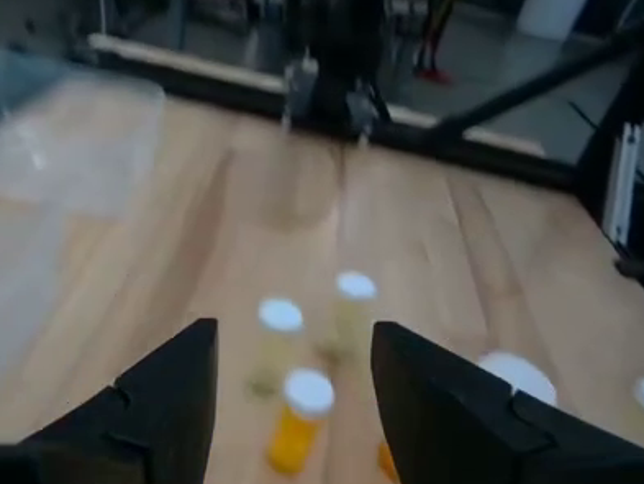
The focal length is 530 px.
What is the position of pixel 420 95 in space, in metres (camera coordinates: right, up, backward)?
(0.554, 0.839, -3.172)

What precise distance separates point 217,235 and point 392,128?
1.197 feet

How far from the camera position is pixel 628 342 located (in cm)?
51.5

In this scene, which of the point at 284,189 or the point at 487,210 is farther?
the point at 487,210

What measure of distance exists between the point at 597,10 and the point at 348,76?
468.7 cm

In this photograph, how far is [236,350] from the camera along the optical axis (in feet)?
1.241

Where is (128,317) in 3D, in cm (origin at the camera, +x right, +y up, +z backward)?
(-14.3, -5.6, -37.6)

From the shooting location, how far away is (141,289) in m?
0.401

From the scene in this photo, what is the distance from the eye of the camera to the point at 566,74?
696 millimetres

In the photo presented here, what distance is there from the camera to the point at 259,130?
0.700 meters

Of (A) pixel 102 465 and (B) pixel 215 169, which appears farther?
(B) pixel 215 169

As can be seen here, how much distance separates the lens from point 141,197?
0.501 meters

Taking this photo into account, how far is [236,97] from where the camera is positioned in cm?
73.9

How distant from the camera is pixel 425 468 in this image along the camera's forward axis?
0.273ft

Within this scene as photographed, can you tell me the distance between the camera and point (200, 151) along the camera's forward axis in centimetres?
61.0

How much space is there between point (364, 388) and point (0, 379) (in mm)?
245

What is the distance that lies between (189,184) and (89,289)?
7.46 inches

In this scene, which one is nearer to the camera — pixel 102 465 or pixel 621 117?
pixel 102 465

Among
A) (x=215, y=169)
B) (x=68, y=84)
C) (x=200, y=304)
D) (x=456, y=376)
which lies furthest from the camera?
(x=68, y=84)

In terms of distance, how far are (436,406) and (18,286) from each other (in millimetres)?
371

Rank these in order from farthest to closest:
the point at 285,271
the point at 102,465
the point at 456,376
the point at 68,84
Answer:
the point at 68,84
the point at 285,271
the point at 456,376
the point at 102,465

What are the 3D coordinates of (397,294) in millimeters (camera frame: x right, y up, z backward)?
(65, -47, -480)

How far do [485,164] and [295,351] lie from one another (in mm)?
483
